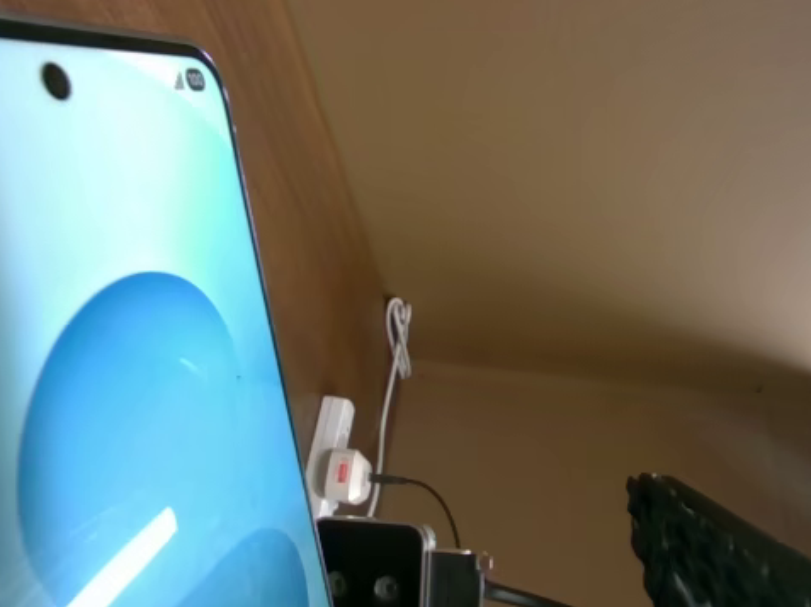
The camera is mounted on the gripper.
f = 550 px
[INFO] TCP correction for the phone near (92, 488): 1.4 inches to the left; 1.1 inches up.
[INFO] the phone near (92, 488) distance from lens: 2.3 inches.
